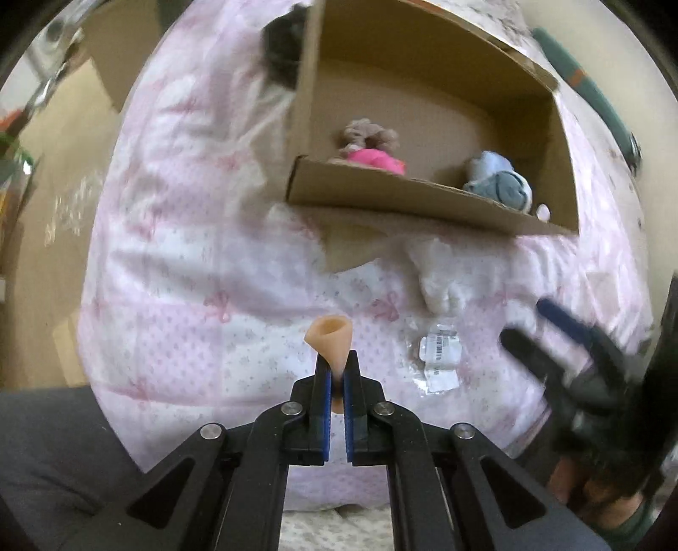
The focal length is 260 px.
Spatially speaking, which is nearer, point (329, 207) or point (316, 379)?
point (316, 379)

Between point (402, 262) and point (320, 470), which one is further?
point (402, 262)

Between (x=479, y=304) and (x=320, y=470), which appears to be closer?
(x=320, y=470)

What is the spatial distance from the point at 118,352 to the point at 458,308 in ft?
0.838

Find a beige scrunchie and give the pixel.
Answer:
(369, 136)

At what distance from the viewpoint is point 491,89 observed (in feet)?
0.653

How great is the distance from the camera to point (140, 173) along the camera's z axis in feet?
0.531

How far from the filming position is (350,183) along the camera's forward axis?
0.459ft

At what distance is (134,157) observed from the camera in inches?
6.58

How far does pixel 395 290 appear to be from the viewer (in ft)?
0.657

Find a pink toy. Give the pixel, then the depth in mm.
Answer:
(373, 159), 176 mm

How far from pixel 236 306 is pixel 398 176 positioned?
13.2 cm

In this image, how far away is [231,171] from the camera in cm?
18.2

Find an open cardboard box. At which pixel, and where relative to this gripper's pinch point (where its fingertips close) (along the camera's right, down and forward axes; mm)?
[407,199], offset (48, -94, 33)

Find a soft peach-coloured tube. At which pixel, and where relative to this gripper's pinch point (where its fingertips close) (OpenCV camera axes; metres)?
(329, 337), offset (-0.002, -0.015, -0.026)

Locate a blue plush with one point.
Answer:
(500, 187)

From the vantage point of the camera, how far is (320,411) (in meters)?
0.080

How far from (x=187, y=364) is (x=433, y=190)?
0.186 m

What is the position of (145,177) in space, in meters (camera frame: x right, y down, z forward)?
(-0.161, -0.093, 0.161)

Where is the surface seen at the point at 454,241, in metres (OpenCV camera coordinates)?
(0.109, -0.043, 0.219)

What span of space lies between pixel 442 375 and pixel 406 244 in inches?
4.42

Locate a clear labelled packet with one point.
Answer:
(439, 354)

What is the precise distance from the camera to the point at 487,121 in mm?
248
